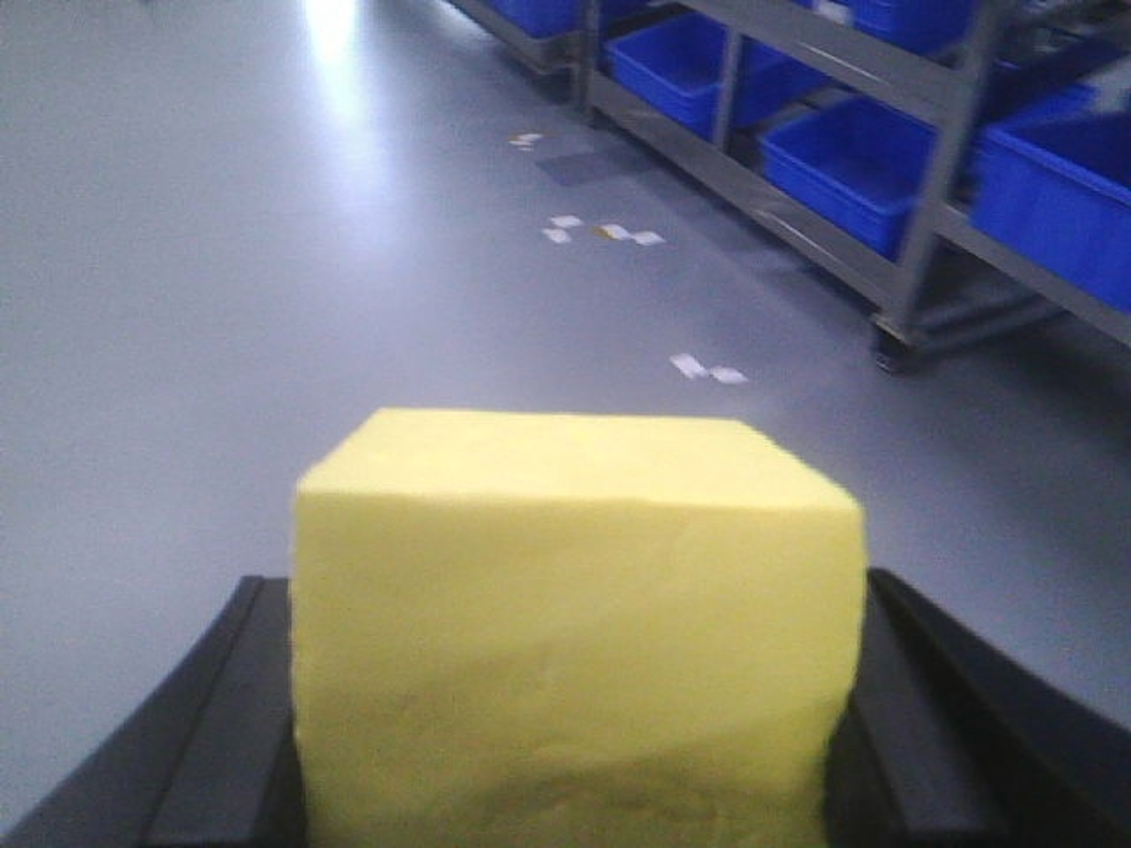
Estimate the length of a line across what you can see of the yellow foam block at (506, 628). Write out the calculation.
Real size ≈ 5.7 cm
Opposite edges: (294, 628), (857, 628)
Apparent size = 857 - 294 = 563 px
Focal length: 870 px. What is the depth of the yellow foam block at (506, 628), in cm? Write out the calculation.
Depth = focal length × real size / apparent size = 870 × 5.7 / 563 = 8.8 cm
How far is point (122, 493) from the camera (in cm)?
145.4
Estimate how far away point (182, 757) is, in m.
0.083
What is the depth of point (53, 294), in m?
1.879
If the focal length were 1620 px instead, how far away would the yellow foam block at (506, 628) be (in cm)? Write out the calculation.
Depth = focal length × real size / apparent size = 1620 × 5.7 / 563 = 16.4 cm
